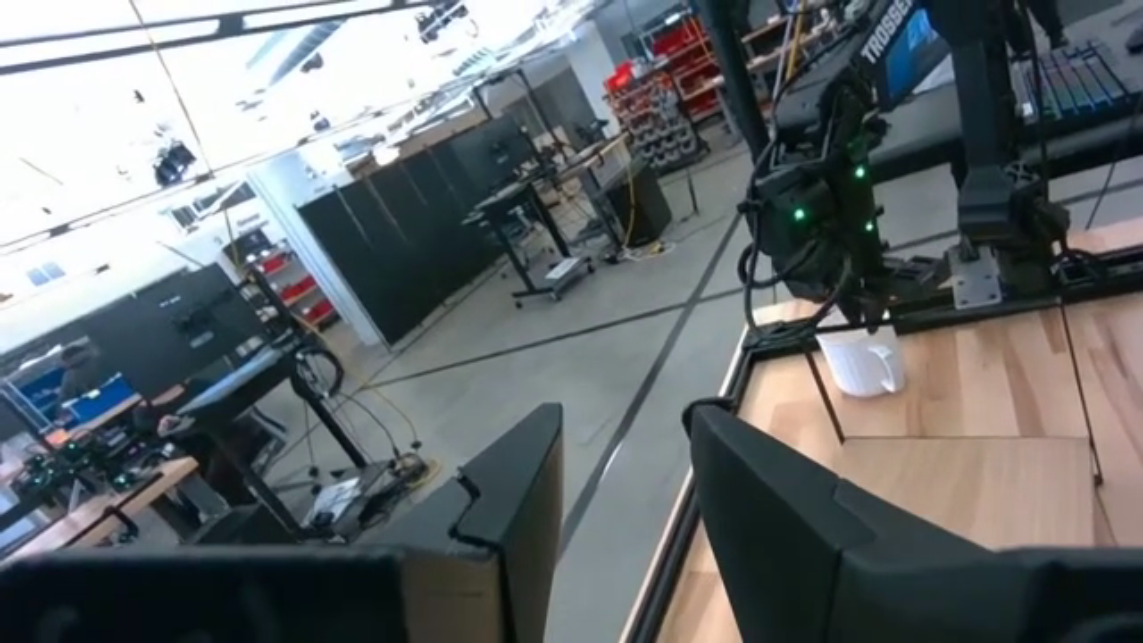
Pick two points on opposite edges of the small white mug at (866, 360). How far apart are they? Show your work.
Real span ≈ 8.2 cm
Edges: (829, 367), (901, 355)
Apparent span = sqrt((901 - 829)^2 + (367 - 355)^2) = 73 px
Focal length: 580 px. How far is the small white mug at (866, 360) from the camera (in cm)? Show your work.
Depth = focal length * real span / apparent span = 580 * 8.2 / 73 = 65.2 cm
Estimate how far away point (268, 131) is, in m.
5.033
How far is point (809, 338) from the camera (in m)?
0.851
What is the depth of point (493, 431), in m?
3.186
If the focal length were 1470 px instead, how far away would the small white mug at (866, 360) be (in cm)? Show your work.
Depth = focal length * real span / apparent span = 1470 * 8.2 / 73 = 165.1 cm
